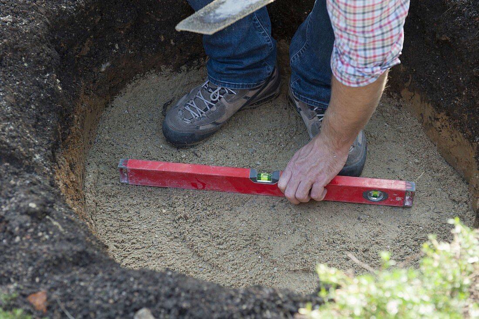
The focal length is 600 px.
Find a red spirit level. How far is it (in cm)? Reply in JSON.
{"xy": [259, 183], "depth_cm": 120.7}
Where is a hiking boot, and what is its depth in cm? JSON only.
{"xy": [212, 109], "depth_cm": 132.4}
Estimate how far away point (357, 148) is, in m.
1.246
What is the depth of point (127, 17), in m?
1.298
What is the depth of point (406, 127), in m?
1.329
